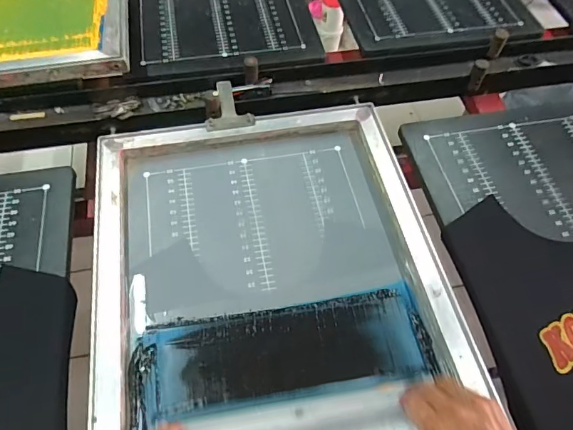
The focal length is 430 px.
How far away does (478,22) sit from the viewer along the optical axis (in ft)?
2.988

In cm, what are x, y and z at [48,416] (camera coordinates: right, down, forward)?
(-28.3, 23.9, 49.4)

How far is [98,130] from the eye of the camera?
2.334 feet

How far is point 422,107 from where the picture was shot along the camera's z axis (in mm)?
1864

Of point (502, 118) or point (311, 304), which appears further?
point (502, 118)

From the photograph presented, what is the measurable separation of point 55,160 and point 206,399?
4.535ft

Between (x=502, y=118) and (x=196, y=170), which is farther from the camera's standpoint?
(x=502, y=118)

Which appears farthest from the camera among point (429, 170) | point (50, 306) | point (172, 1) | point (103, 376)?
point (172, 1)

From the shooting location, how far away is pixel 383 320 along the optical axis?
1.872ft

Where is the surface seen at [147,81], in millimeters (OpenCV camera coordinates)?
(-257, -244, 789)

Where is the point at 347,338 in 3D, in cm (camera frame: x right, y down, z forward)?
(7.8, 16.1, 55.8)

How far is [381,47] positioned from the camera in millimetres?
890

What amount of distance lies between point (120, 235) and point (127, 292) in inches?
3.28

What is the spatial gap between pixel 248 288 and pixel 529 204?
0.462 m

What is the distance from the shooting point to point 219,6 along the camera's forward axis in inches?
36.35

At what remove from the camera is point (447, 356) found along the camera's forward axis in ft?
1.760

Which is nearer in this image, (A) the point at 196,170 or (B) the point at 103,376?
(B) the point at 103,376

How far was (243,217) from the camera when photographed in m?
0.654

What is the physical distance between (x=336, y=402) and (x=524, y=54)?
79.0 cm

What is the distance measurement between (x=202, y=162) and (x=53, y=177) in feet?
0.782

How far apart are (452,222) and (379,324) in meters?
0.206

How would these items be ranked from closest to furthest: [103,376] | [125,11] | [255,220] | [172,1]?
[103,376]
[255,220]
[125,11]
[172,1]

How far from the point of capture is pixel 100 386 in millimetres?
492
